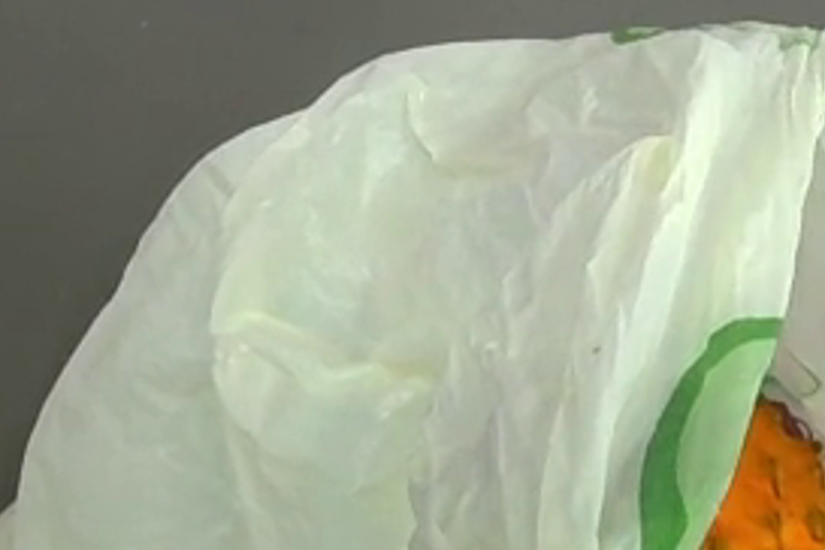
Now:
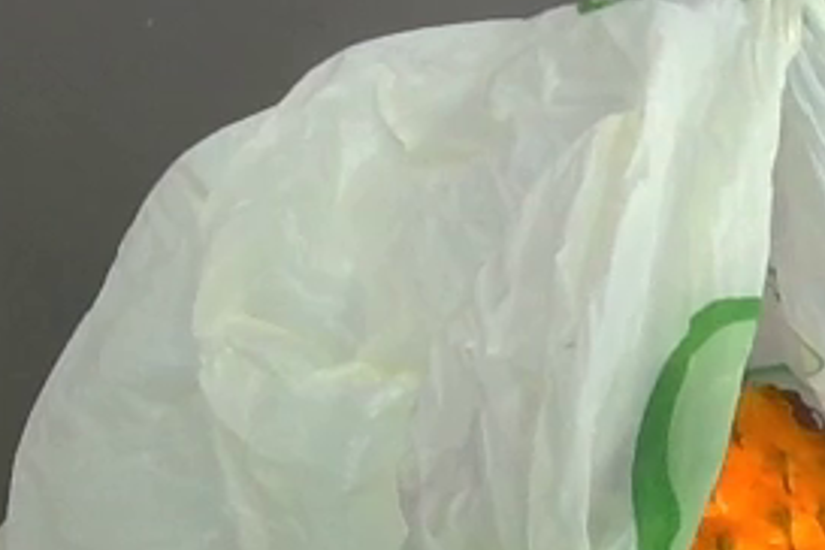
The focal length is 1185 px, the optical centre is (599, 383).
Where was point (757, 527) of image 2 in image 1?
[747, 530]
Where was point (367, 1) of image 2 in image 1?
[362, 12]
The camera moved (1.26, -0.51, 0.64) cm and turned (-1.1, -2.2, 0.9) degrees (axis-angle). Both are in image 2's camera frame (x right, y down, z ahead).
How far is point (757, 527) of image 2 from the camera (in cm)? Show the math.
Same point in image 1: (747, 530)
Lens distortion: small
With the camera's turn undone = (747, 530) rotated by (1.1, 2.2, -0.9) degrees = (795, 505)
Disparity in x = 795 − 757 = 38 px
Pixels from centre = 795 − 599 = 196 px
Depth = (focal length × move right − pixels from centre × move ahead) / disparity = (1185 × 1.26 − 196 × 0.64) / 38 = (1493.1 − 125.44) / 38 = 1367.66 / 38 = 36.0 cm
